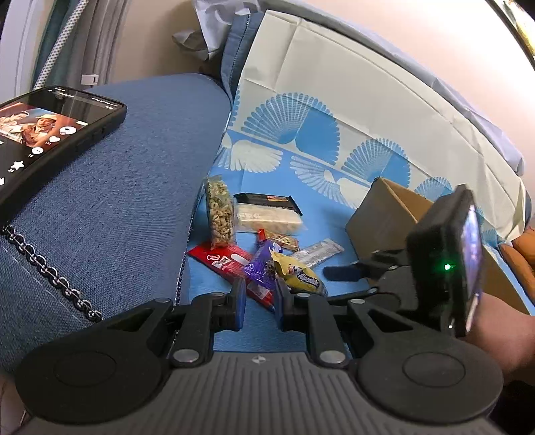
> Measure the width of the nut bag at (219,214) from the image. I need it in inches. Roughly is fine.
Approximately 1 in.
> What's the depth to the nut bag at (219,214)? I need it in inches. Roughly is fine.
Approximately 11 in.
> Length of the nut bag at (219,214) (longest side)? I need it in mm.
Approximately 89 mm.
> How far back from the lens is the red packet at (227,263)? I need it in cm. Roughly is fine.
Approximately 30 cm.
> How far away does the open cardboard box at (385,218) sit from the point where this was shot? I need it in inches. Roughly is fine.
Approximately 15 in.
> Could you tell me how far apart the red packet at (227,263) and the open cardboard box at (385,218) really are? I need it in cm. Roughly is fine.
Approximately 27 cm.
